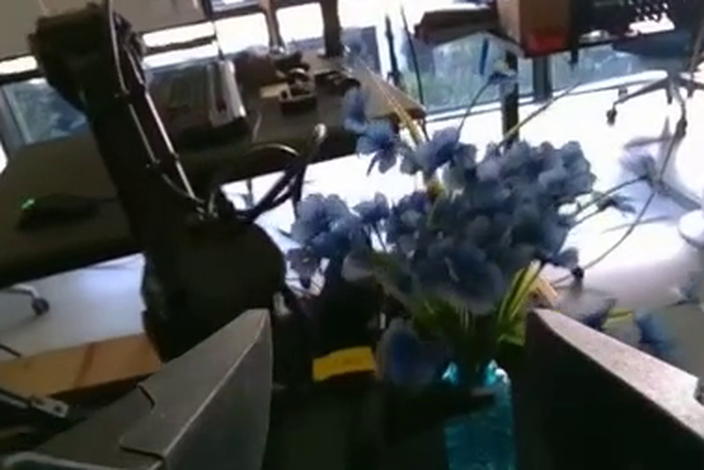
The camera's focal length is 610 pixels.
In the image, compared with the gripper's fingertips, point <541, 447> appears lower.
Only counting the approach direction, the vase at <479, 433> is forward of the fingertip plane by 276mm.
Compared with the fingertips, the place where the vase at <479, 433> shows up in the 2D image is lower.
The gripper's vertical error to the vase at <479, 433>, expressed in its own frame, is 246mm down.
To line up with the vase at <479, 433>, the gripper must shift right.
